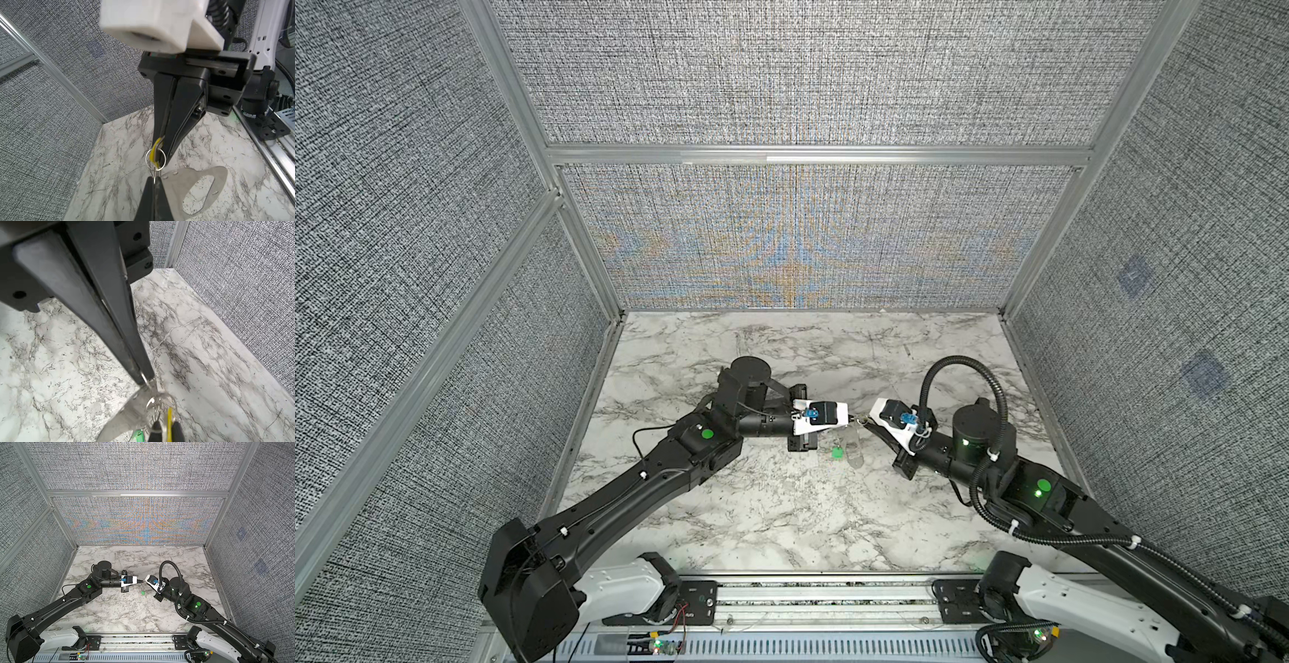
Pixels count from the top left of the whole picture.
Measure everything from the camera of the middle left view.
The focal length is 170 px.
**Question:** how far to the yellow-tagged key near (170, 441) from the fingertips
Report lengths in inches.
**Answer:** It measures 0.6 in.

